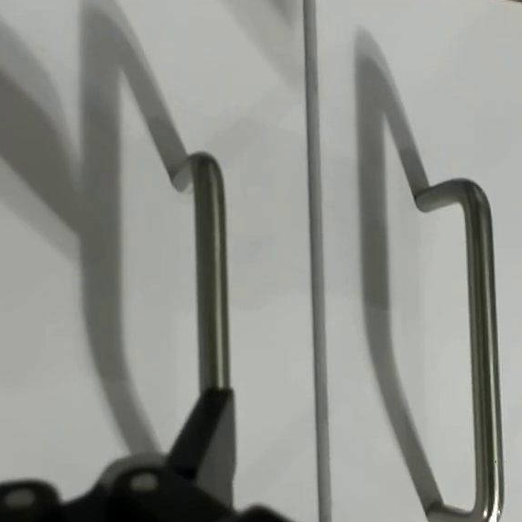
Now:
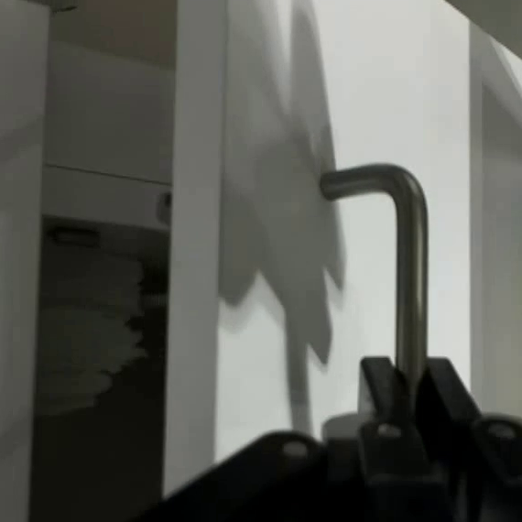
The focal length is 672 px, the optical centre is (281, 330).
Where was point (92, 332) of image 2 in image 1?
hidden
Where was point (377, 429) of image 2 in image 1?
on the gripper
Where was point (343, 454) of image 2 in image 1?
on the gripper
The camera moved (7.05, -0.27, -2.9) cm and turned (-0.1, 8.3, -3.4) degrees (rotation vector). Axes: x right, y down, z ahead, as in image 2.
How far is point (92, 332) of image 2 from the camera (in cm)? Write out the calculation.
In image 1: hidden, so can't triangulate
Depth ~ 32.9 cm
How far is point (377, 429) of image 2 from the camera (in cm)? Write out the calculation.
In image 1: it moves with the camera, so can't triangulate
Depth ~ 12.9 cm
